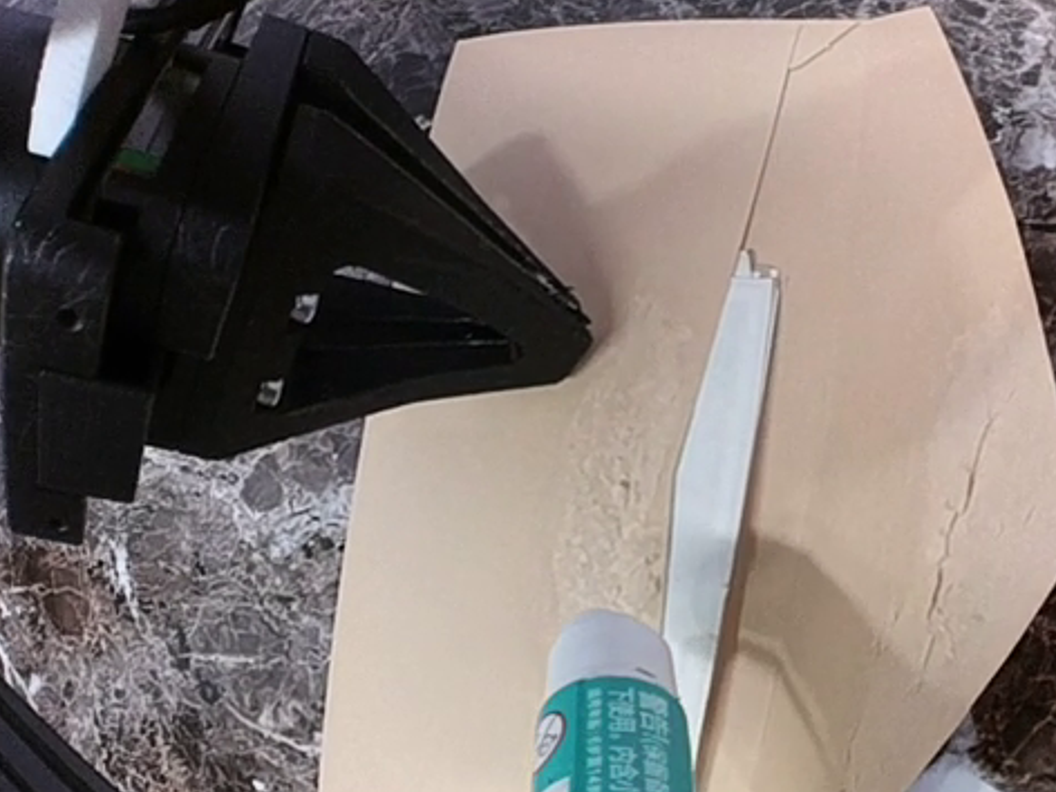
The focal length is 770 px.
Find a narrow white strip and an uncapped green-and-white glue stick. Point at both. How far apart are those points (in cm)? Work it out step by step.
Narrow white strip: at (719, 464), depth ≈ 15.2 cm
Uncapped green-and-white glue stick: at (616, 788), depth ≈ 8.5 cm
Offset in the image plane ≈ 4.3 cm
Depth offset = 15.2 - 8.5 = 6.7 cm
Distance = √(offset in the image plane² + depth offset²) = √(4.3² + 6.7²) = 8.0 cm
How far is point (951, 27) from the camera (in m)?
0.143
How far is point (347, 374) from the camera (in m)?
0.141
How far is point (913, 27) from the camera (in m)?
0.145
